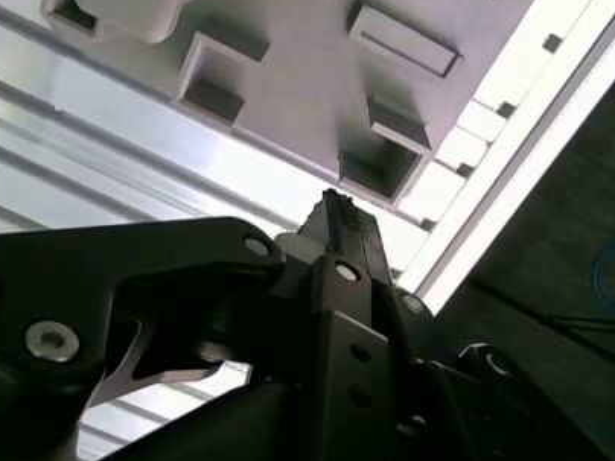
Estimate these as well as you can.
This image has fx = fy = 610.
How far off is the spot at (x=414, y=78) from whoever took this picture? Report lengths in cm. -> About 32 cm
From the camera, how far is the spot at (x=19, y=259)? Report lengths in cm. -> About 8 cm
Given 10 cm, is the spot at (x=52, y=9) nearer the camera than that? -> No
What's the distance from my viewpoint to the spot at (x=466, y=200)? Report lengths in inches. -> About 14 in
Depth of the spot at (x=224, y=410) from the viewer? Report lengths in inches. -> About 3 in
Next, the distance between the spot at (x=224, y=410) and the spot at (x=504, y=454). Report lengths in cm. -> About 4 cm
